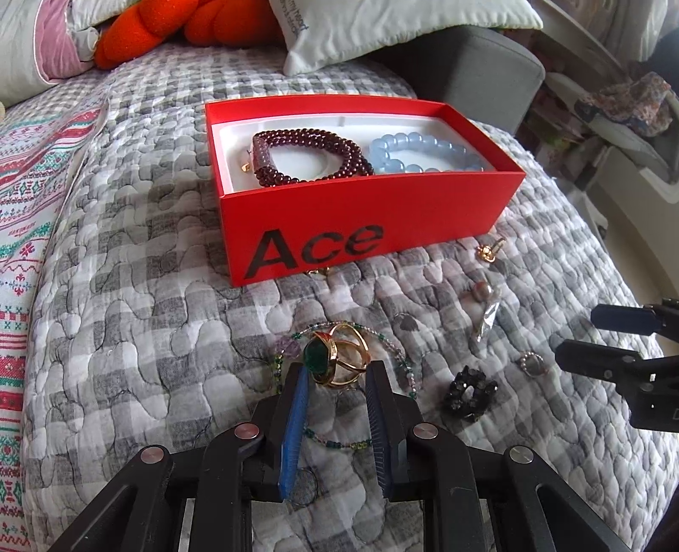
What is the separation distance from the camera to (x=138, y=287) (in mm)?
136

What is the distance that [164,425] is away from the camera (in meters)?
0.102

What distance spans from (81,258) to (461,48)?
1.519 ft

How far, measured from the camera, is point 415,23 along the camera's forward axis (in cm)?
29.9

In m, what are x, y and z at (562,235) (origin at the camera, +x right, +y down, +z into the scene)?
(0.210, -0.047, 0.239)

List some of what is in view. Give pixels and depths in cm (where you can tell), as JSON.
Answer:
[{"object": "thin beaded necklace", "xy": [339, 444]}, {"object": "grey armrest", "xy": [467, 71], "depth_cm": 32.9}, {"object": "blue bead bracelet", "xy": [424, 154]}, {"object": "orange plush", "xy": [140, 33]}, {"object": "patterned blanket", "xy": [25, 212]}, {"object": "dark red bead bracelet", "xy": [306, 154]}]

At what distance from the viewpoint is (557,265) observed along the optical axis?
0.689ft

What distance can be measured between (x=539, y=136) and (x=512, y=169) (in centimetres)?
132.8

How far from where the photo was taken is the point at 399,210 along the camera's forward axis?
0.150 meters

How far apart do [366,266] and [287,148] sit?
8.1 centimetres

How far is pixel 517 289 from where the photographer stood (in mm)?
183

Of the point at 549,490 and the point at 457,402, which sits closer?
the point at 549,490

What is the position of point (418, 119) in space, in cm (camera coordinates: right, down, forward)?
(5.8, -12.4, 20.4)

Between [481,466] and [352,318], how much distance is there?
97 millimetres

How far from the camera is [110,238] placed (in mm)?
149

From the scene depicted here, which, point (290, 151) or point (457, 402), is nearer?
point (457, 402)

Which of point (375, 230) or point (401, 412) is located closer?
point (401, 412)

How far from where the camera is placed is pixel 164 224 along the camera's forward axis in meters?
0.162
